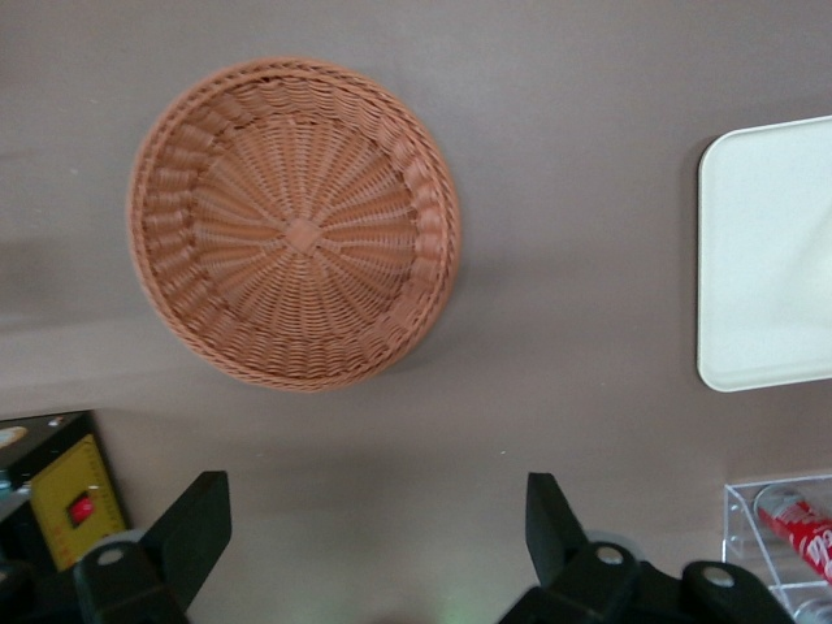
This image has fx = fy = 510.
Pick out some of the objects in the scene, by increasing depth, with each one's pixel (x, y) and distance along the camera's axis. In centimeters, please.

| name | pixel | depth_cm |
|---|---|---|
| black and yellow box | [59, 497] | 48.7 |
| round wicker basket | [293, 222] | 48.7 |
| white plastic tray | [765, 271] | 50.5 |
| red soda can | [784, 510] | 53.9 |
| clear plastic container | [748, 542] | 59.6 |

